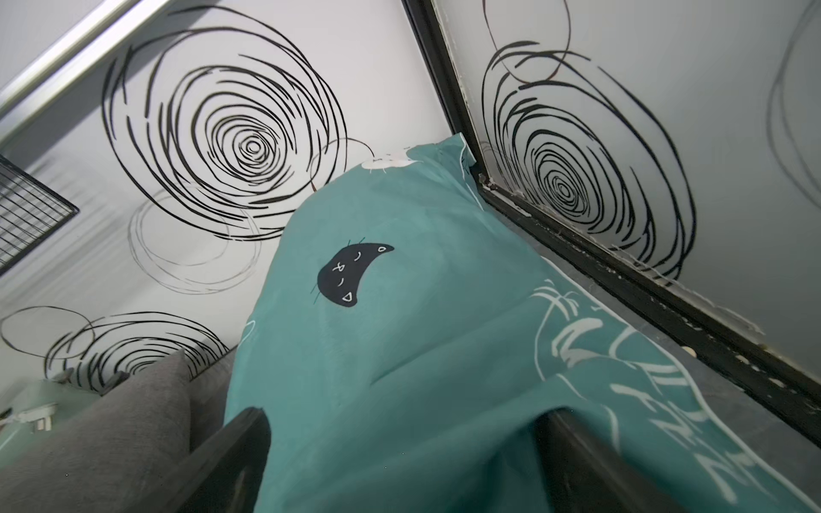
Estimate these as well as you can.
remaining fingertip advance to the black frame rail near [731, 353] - 12.9 centimetres
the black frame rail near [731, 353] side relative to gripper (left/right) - right
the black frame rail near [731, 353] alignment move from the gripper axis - right 28.6 centimetres, down 9.6 centimetres
